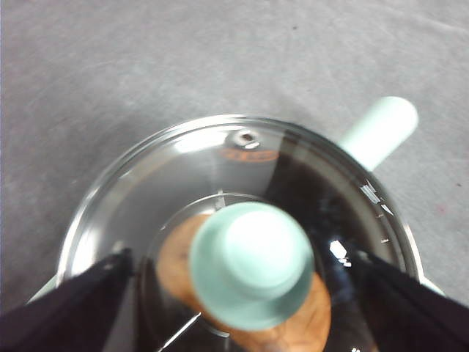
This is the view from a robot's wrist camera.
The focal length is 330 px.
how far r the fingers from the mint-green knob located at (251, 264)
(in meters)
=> 0.014 meters.
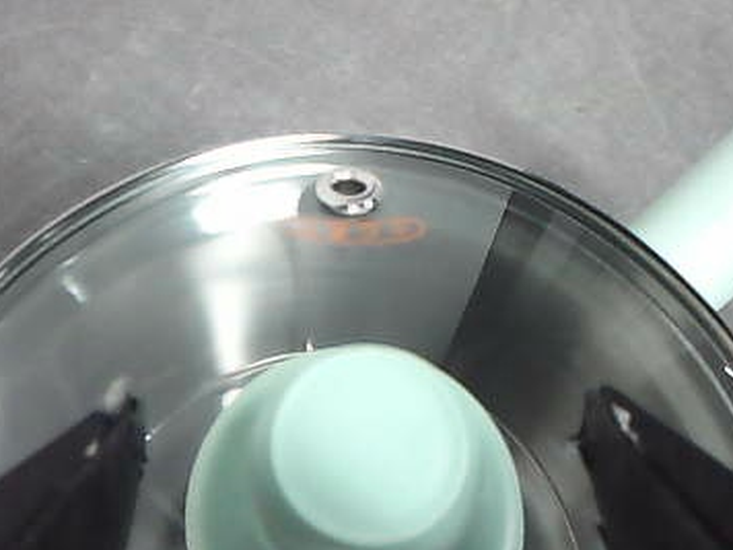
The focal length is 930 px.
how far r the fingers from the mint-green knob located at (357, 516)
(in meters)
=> 0.013 meters.
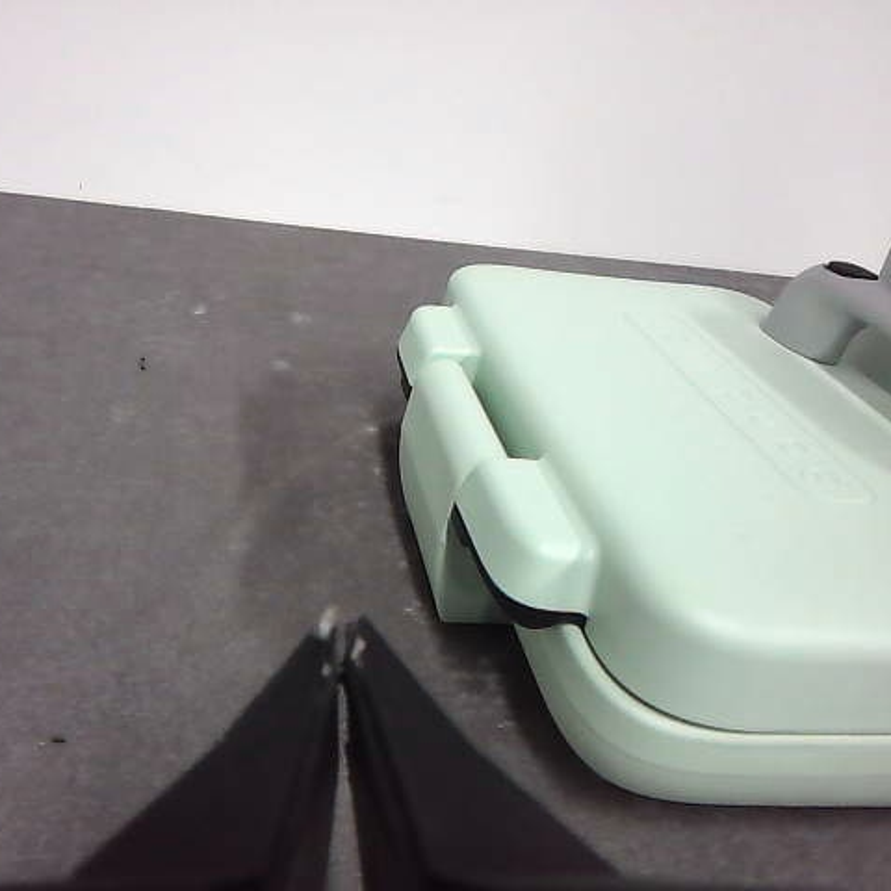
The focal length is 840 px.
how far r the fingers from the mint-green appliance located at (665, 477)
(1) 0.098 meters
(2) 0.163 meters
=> (2)
